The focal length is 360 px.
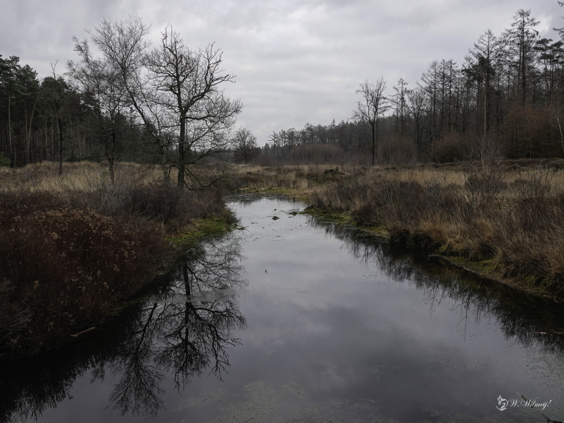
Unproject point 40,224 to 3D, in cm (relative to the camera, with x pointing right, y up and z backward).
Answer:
(-373, -21, -552)

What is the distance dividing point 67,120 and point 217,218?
63.7 ft

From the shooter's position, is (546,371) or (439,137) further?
(439,137)

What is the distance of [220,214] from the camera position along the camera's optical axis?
14086mm

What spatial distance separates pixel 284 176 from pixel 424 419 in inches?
1109

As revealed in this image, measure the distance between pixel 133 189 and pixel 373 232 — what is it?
767 centimetres

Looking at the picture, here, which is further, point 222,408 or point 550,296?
point 550,296

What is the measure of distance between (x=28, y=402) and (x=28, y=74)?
159 feet

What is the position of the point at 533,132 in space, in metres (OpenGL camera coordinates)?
(18.38, 5.80, -26.17)

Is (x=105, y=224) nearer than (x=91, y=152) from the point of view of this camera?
Yes

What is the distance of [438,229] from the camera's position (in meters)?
9.05

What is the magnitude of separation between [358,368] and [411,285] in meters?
3.28

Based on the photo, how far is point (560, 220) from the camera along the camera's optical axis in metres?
6.44

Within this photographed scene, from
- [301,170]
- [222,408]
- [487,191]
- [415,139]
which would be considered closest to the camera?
[222,408]

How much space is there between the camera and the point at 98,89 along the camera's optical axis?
14906 millimetres

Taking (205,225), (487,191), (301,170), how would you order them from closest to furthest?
(487,191)
(205,225)
(301,170)

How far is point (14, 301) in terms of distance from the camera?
12.9ft

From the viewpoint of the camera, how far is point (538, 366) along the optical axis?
3877 millimetres

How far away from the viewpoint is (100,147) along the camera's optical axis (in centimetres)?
1598

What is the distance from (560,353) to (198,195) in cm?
1246

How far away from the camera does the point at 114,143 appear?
15.6 m

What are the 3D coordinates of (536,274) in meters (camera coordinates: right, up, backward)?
(4.33, -1.07, -6.07)

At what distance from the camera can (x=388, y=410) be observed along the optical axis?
10.6ft
